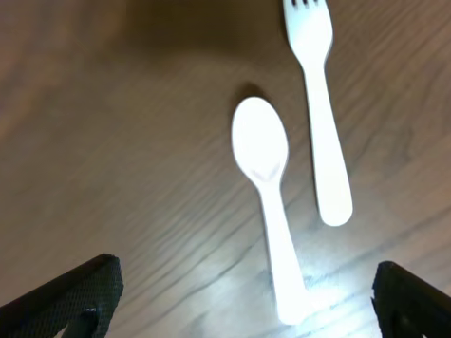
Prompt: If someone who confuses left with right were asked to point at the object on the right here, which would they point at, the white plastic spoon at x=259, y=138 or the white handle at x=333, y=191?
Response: The white plastic spoon.

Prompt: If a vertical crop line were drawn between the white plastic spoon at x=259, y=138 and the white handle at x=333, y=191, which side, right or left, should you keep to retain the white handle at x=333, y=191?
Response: Right.

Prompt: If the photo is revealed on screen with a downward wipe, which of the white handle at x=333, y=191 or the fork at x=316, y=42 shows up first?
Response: The fork.

